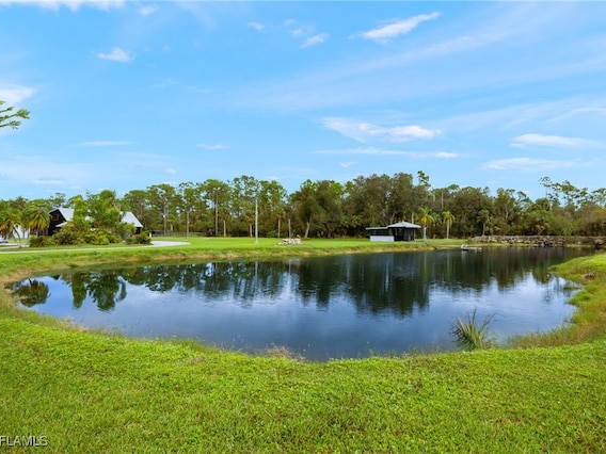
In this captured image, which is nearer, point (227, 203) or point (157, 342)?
point (157, 342)

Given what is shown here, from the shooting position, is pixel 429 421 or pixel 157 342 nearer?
pixel 429 421

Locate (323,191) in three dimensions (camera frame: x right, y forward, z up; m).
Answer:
(3.18, 55.55, 5.39)

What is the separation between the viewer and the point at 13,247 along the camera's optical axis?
31627 mm

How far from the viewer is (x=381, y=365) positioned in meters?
5.80

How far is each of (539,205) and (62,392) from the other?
75.5 metres

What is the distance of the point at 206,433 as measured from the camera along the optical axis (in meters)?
3.78

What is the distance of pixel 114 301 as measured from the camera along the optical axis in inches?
606

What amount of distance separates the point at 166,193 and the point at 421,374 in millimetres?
78535

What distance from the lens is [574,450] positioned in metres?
3.45

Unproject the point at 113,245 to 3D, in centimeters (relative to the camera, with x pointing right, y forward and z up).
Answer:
(-1820, 3620, -180)

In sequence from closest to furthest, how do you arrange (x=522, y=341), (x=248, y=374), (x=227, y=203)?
(x=248, y=374)
(x=522, y=341)
(x=227, y=203)

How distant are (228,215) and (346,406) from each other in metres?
69.0

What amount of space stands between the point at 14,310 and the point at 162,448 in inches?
372

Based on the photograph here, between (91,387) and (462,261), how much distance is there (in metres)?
31.0

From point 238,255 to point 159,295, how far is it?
15.6 m

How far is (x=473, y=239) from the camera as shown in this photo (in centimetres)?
5641

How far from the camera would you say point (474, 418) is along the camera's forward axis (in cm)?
397

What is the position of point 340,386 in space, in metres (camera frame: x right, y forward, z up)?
(0.51, 4.88, -2.12)

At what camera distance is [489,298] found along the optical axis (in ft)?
51.7

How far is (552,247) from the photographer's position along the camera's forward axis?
49043 mm

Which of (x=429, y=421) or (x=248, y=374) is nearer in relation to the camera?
(x=429, y=421)

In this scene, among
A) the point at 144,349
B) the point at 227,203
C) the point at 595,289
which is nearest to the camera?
the point at 144,349
